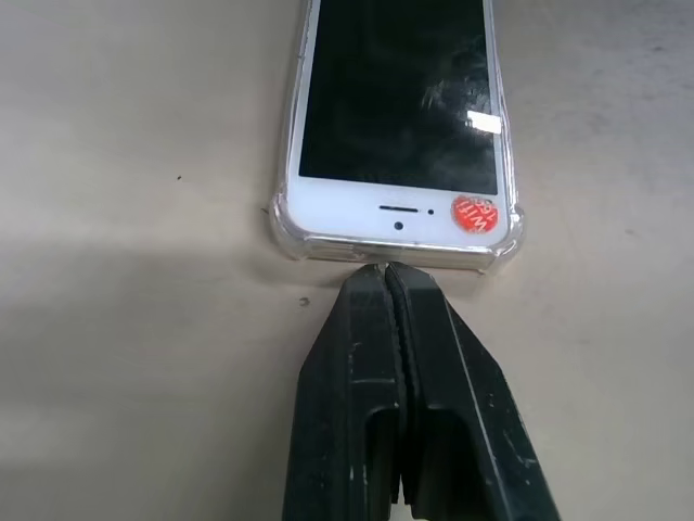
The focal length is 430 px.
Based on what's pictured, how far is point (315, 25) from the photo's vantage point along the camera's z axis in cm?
11.4

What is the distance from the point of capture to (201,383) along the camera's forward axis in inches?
3.61

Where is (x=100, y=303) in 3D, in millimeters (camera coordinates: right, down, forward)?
(-56, 9, 96)

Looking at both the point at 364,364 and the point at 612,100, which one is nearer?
the point at 364,364

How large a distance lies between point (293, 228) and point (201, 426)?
4.6 centimetres

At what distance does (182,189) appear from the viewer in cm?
10.6

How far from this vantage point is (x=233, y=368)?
0.094 m

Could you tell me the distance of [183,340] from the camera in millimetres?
95

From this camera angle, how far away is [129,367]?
9.2cm

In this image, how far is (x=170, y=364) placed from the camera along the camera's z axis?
0.305 ft

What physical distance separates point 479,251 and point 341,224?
3.3 centimetres

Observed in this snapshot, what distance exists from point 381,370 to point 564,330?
6.3 cm

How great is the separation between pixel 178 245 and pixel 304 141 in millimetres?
39

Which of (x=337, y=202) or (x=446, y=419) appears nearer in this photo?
(x=446, y=419)

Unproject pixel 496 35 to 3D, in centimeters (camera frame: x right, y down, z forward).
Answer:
(4.5, -6.8, 12.7)

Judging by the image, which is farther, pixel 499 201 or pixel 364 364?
pixel 499 201

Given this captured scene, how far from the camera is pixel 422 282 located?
8.1 cm

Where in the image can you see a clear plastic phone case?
[284,223]
